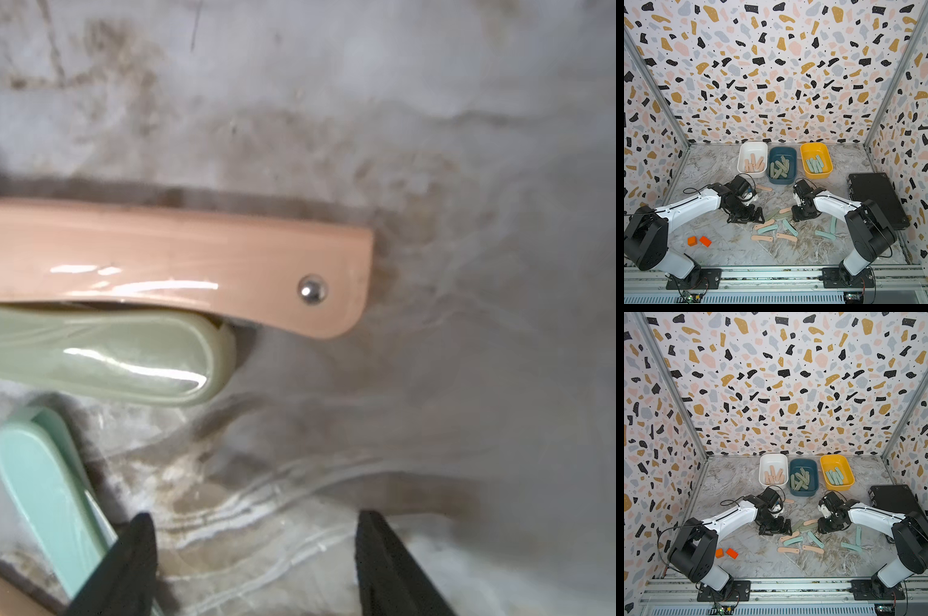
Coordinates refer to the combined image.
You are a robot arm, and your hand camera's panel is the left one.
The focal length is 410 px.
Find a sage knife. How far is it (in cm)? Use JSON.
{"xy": [55, 342], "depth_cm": 9.7}
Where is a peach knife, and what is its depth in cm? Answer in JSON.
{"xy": [157, 260], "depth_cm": 8.5}
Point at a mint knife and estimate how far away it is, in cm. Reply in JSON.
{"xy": [43, 477], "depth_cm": 10.8}
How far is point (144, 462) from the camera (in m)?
0.112
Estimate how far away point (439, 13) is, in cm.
7.2
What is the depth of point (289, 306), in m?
0.082
